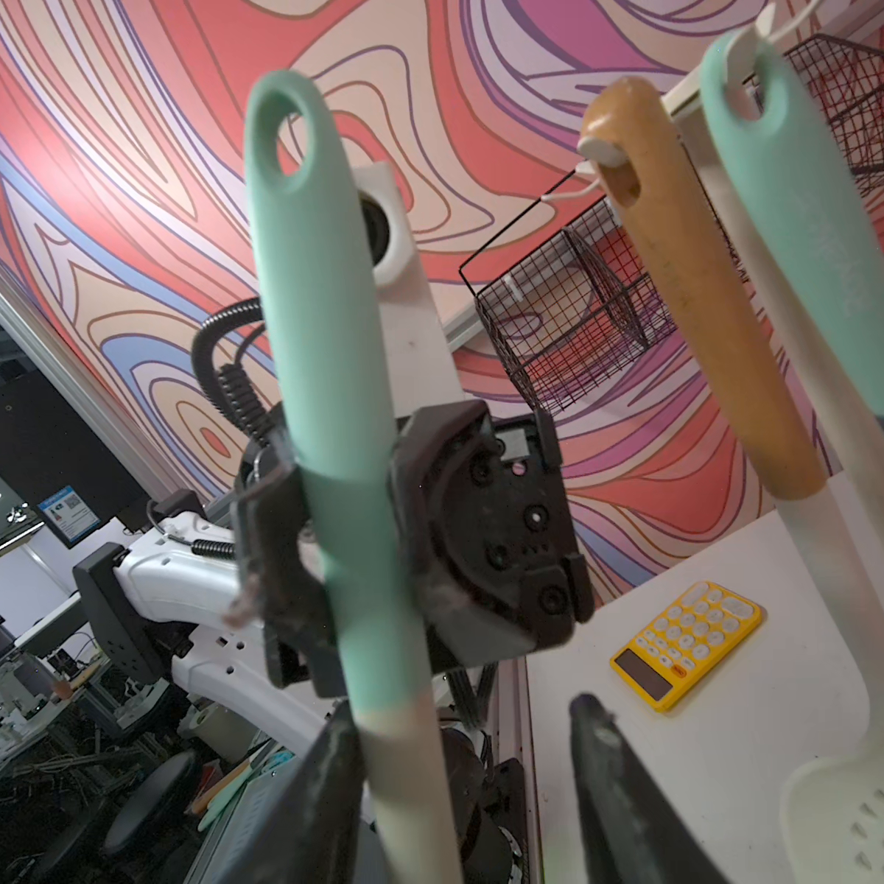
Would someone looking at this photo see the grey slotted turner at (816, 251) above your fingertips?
yes
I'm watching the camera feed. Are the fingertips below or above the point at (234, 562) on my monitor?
below
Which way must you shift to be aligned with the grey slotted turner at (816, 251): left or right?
right
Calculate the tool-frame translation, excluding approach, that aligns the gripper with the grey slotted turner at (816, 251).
right 8.4 cm / up 7.3 cm
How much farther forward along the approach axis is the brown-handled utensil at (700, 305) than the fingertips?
7.6 cm
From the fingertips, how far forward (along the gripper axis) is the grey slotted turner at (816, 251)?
6.5 cm
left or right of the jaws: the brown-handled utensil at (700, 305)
right
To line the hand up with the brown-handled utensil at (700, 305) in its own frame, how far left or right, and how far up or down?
right 6.4 cm / up 5.8 cm
